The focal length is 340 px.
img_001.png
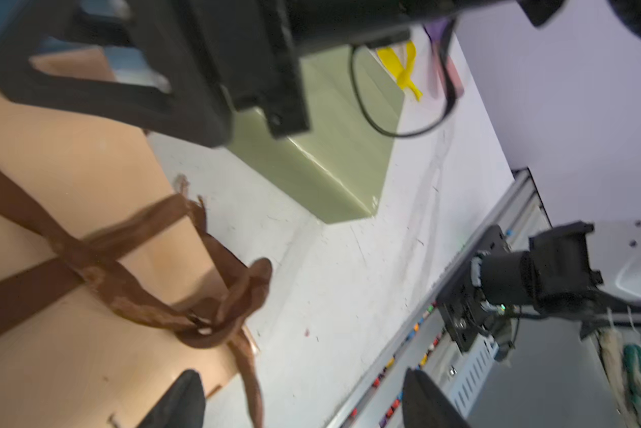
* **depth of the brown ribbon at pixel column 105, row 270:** 0.141 m
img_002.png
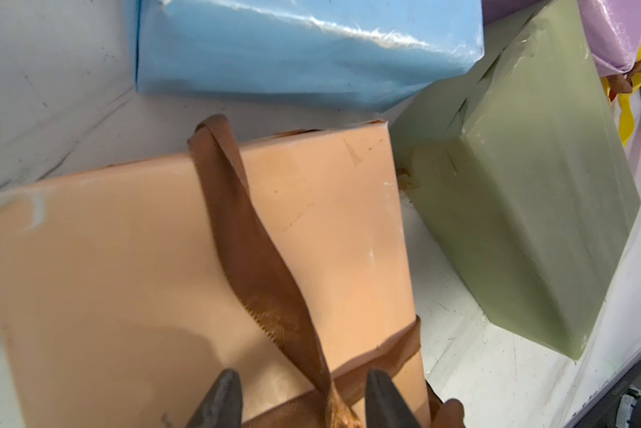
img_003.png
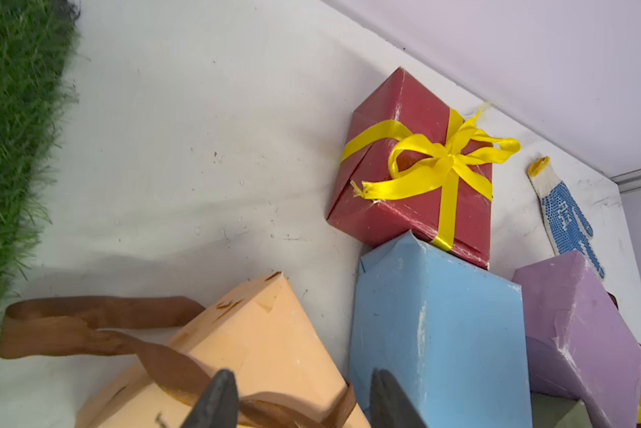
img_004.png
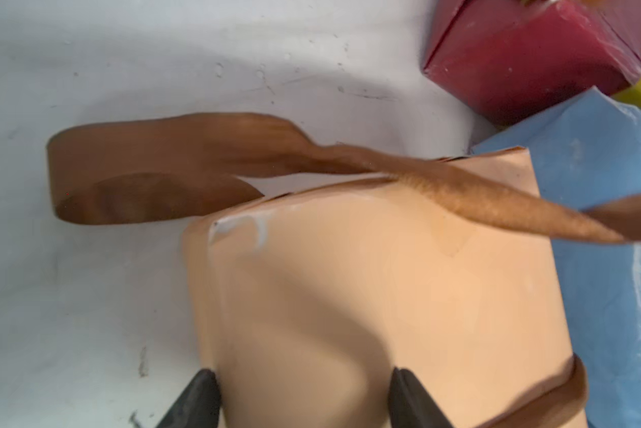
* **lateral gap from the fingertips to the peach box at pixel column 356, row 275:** 0.013 m to the right
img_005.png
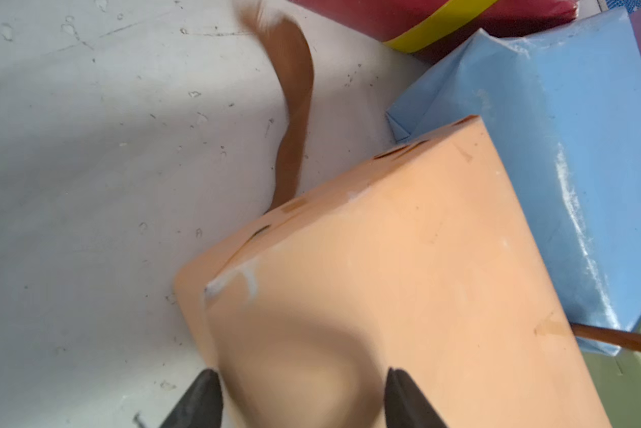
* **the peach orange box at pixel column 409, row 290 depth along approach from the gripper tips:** 0.018 m
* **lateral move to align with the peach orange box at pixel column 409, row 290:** 0.030 m to the right
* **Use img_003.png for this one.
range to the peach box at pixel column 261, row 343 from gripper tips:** 0.106 m
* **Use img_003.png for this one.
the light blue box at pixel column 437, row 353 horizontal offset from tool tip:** 0.090 m to the right
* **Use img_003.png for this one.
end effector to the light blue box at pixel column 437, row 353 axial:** 0.105 m
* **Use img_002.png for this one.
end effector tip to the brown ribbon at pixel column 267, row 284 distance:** 0.029 m
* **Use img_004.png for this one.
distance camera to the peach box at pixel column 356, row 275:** 0.093 m
